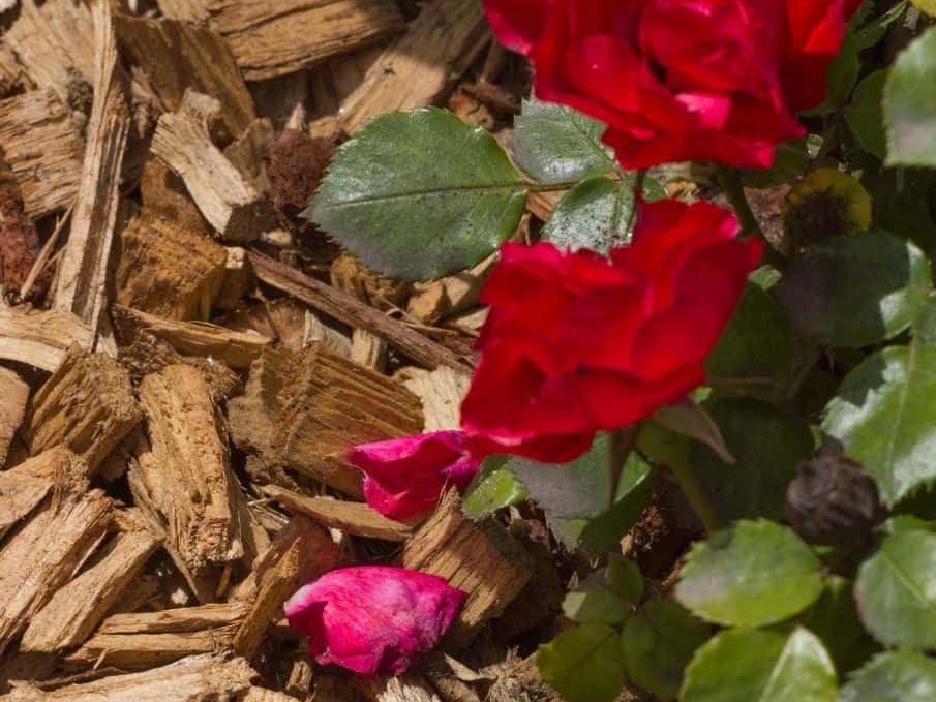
Looking at the green leaf @ (420, 194), how wide is it?
3.8 cm
width check, the fallen pink petal @ (373, 617) vs 1.2 cm: is it wider
yes
Is the width of the dried seed pod above 4.5 cm?
no
please estimate depth for the red rose @ (603, 330)
35.9 cm
how long is the red rose @ (603, 330)
5.8 cm
